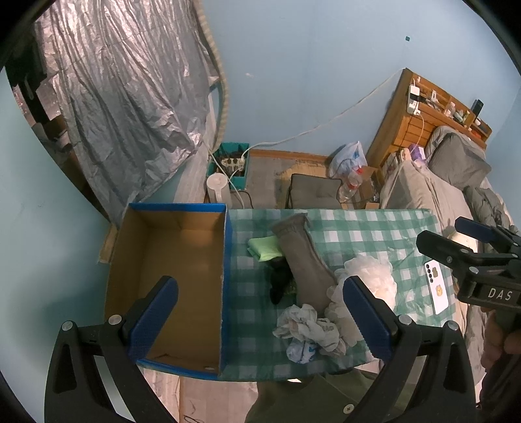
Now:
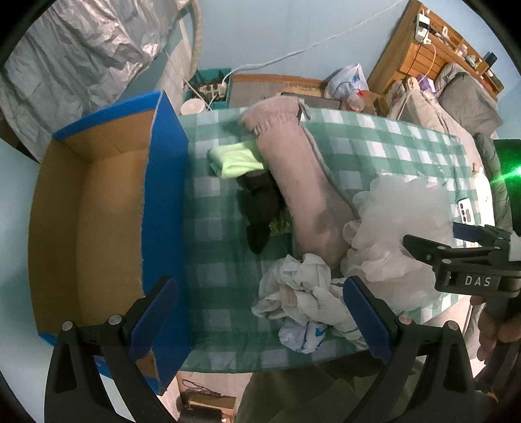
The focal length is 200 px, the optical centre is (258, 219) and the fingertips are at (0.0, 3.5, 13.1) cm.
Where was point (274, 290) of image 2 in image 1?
[285, 323]
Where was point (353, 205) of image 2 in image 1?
[334, 276]
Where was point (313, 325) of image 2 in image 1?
[307, 344]
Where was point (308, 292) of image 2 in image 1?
[304, 323]
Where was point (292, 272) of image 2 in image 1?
[296, 312]
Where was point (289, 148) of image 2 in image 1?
[297, 246]
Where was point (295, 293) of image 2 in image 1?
[297, 324]
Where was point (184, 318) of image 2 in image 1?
[226, 343]
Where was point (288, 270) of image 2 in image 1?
[293, 312]
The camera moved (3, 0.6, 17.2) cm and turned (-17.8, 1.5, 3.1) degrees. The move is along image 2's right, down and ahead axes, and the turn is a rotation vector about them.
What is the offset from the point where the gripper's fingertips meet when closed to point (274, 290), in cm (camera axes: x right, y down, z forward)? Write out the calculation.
Same point in image 1: (285, 323)
Lens distortion: too large to triangulate
Estimated depth ≈ 18.2 cm
Right of the camera ≈ 1.5 cm
Down from the camera ≈ 6.9 cm
From the fingertips = (right, down, depth) - fingertips = (1.5, 6.9, 18.2) - (0.0, 3.5, 13.1) = (1.5, 3.4, 5.1) cm
If I closed now, would that point be between the fingertips? no
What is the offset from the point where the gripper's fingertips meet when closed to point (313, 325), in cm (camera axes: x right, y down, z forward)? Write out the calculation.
Same point in image 1: (307, 344)
Lens distortion: too large to triangulate
Estimated depth ≈ 18.7 cm
Right of the camera ≈ 5.9 cm
Down from the camera ≈ 11.5 cm
From the fingertips = (right, down, depth) - fingertips = (5.9, 11.5, 18.7) - (0.0, 3.5, 13.1) = (5.9, 8.0, 5.6) cm
If I closed now, would that point be between the fingertips? no
